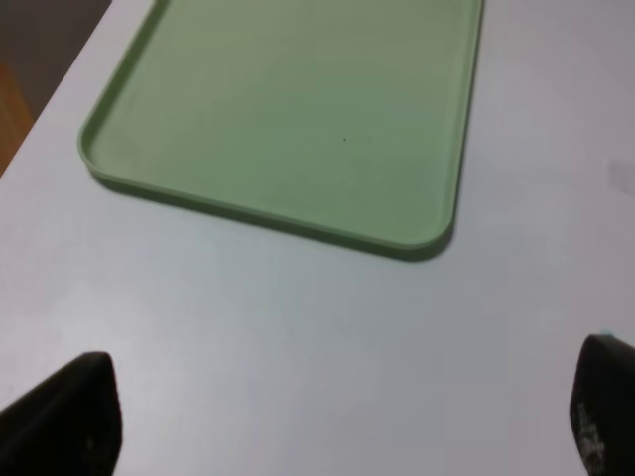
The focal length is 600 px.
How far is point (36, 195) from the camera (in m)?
0.403
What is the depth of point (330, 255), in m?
0.397
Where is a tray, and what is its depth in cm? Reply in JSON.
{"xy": [437, 233], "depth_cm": 40.5}
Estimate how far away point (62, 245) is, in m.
0.385
